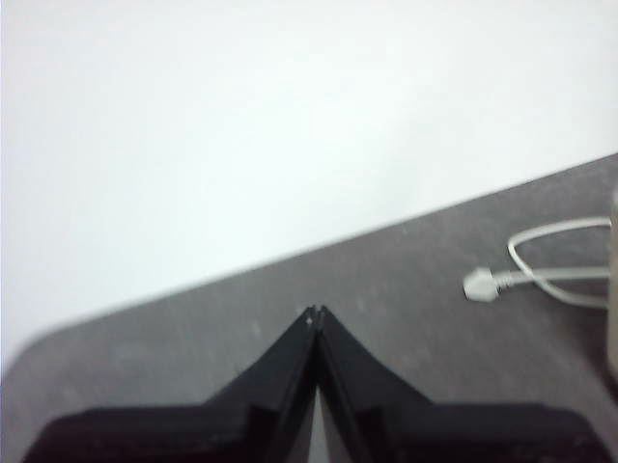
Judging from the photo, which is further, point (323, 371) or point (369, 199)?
point (369, 199)

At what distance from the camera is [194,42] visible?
61.5 centimetres

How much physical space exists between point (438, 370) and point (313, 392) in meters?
0.37

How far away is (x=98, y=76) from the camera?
1.980 ft

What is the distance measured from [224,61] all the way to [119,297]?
421 millimetres

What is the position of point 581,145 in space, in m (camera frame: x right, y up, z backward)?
(0.504, 0.166, -0.838)

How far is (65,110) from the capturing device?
61.1 centimetres

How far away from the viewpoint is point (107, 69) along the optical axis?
0.60 metres

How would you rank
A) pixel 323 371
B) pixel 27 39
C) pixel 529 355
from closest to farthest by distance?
pixel 323 371, pixel 529 355, pixel 27 39

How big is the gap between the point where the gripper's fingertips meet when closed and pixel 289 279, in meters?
0.58

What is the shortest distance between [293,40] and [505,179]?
468 millimetres

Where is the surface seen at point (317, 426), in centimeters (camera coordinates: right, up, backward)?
(0.1, -18.6, -42.0)

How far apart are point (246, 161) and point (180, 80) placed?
0.15 metres

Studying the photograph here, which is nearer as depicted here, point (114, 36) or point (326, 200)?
point (114, 36)

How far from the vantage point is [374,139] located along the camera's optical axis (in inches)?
29.04

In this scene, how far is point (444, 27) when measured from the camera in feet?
2.26

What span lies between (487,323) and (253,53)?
0.48 metres

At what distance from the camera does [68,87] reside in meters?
0.60

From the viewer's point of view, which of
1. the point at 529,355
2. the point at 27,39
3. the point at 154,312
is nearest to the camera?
the point at 529,355

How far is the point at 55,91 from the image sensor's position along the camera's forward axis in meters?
0.60

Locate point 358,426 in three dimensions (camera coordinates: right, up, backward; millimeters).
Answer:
(7, -31, -71)

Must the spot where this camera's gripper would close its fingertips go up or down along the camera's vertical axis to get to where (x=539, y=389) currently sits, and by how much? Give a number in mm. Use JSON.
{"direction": "down", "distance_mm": 117}

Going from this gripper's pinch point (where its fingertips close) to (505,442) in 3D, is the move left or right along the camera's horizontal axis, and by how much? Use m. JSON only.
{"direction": "right", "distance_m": 0.022}

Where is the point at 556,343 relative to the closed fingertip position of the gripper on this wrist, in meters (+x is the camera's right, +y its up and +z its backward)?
(0.244, -0.087, -0.315)

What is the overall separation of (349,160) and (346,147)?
0.96 inches

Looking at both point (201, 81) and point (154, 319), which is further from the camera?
point (154, 319)

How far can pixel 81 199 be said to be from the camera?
66.1 centimetres
